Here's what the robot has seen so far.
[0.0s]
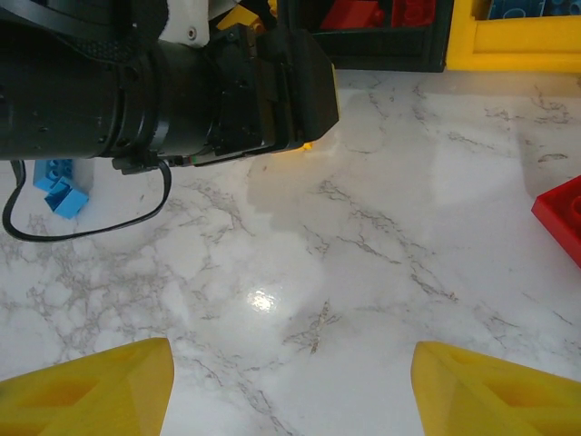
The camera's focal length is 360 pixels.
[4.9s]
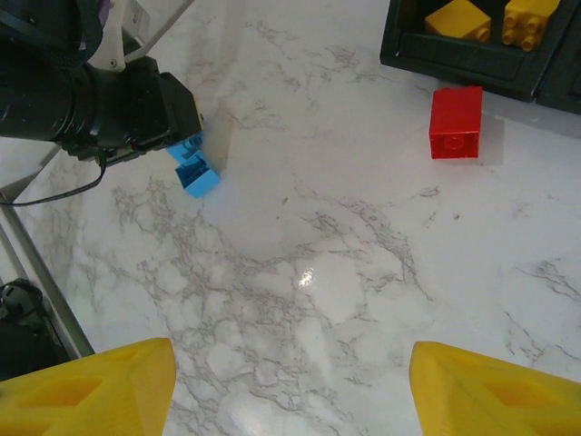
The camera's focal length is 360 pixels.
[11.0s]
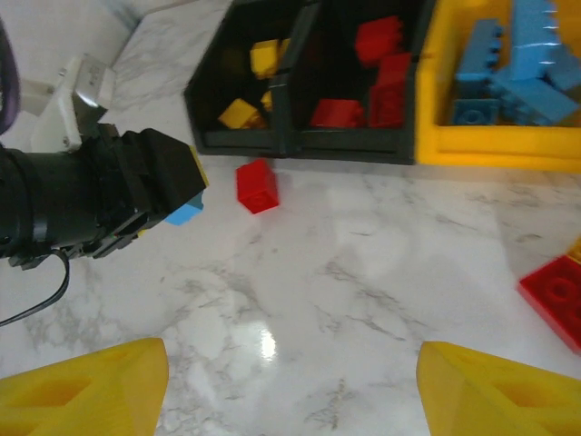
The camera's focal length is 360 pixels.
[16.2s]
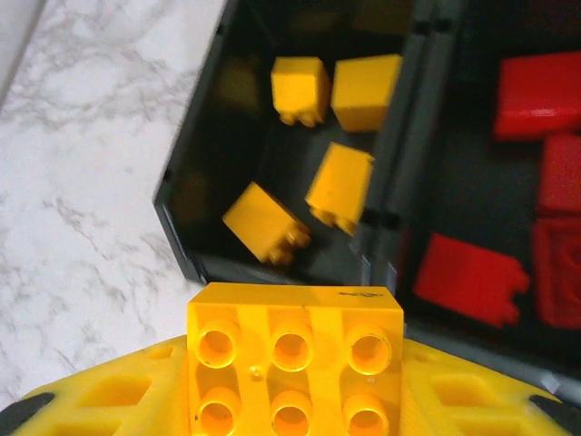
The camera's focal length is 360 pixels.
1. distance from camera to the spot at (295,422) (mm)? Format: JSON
{"estimate_mm": 78}
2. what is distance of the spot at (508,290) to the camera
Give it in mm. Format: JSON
{"estimate_mm": 161}
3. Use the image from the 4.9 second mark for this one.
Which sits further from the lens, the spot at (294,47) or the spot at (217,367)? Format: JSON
{"estimate": "spot at (294,47)"}
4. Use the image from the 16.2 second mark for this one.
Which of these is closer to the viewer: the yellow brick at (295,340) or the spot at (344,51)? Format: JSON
{"estimate": "yellow brick at (295,340)"}
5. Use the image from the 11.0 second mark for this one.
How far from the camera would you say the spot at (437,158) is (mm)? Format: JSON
{"estimate_mm": 269}
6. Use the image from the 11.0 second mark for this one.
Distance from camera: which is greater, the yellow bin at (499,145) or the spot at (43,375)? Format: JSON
{"estimate": "yellow bin at (499,145)"}
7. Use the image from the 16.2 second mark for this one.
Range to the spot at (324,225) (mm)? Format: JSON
{"estimate_mm": 233}
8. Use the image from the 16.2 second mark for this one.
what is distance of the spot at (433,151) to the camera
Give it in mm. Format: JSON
{"estimate_mm": 158}
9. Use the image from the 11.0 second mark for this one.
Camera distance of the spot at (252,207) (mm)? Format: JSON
{"estimate_mm": 357}
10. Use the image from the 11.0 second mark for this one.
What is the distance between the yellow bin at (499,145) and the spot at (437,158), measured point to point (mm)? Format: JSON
{"estimate_mm": 42}
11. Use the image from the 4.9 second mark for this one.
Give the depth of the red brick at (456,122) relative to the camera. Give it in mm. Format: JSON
{"estimate_mm": 239}
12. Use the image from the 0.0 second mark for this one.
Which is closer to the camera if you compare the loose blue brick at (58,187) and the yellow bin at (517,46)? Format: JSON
{"estimate": "yellow bin"}
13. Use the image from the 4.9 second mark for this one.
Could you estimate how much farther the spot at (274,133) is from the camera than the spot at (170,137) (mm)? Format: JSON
{"estimate_mm": 58}
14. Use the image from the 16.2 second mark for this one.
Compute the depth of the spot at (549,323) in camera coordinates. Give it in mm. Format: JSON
{"estimate_mm": 160}
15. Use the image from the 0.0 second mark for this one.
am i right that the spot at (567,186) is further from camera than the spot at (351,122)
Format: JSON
{"estimate": false}
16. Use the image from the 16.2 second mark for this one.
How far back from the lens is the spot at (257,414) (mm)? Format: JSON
{"estimate_mm": 78}
